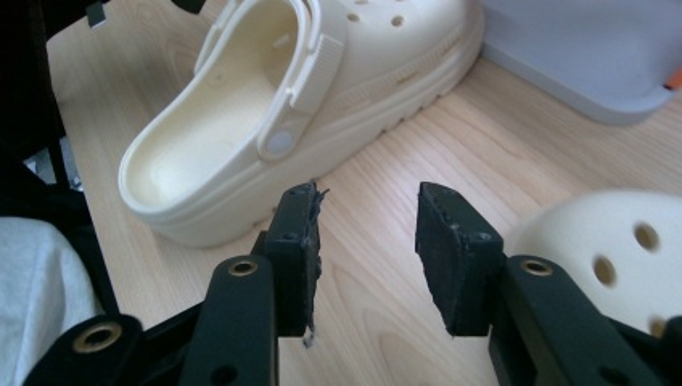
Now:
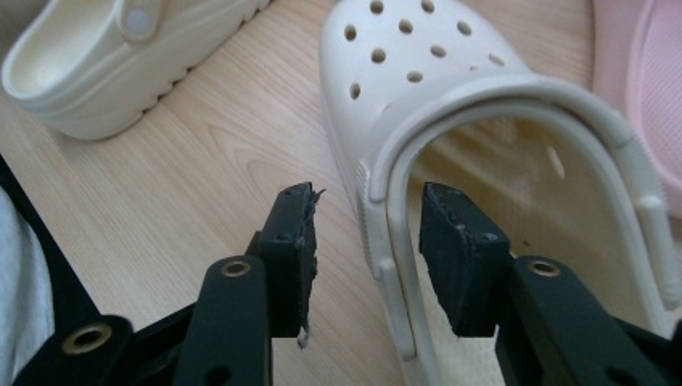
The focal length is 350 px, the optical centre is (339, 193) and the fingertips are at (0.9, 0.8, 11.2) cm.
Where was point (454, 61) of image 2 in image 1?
out of view
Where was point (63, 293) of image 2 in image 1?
out of view
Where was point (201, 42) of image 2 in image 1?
[334, 154]
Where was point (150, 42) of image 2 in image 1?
[284, 159]
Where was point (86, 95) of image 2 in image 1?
[206, 212]
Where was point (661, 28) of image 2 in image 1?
out of view
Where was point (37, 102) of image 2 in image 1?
[160, 217]
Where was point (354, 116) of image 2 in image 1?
out of view
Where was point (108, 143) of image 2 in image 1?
[209, 252]
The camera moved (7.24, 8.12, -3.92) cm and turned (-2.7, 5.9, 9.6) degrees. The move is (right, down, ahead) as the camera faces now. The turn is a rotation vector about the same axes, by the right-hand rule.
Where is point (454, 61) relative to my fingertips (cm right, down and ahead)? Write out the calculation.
In image 1: out of view, so can't triangulate
Estimated depth ≈ 13.5 cm
Right of the camera = (x − centre x) × depth / focal length = (454 − 339) × 13.5 / 350 = 4.4 cm
Down from the camera = (y − centre y) × depth / focal length = (61 − 193) × 13.5 / 350 = -5.1 cm
From the fingertips = (right, down, depth) − fingertips = (4.4, -5.1, 13.5) − (0.9, 0.8, 11.2) = (3.5, -5.9, 2.3) cm
Between the fingers? no
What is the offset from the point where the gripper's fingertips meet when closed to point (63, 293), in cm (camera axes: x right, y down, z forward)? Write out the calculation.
In image 1: out of view, so can't triangulate
Estimated depth ≈ 22.3 cm
Right of the camera ≈ -17.8 cm
Down from the camera ≈ 6.4 cm
From the fingertips = (right, down, depth) − fingertips = (-17.8, 6.4, 22.3) − (0.9, 0.8, 11.2) = (-18.7, 5.6, 11.1) cm
Between the fingers? no
